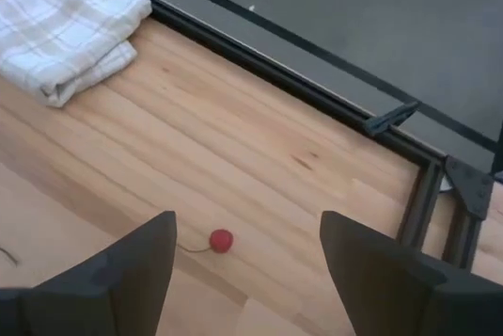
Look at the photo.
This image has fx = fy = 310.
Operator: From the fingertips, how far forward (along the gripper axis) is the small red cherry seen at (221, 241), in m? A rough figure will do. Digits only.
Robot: 0.18
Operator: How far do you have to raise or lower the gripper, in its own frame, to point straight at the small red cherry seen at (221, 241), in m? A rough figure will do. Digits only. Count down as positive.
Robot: 0.13
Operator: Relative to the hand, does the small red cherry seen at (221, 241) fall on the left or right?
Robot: left
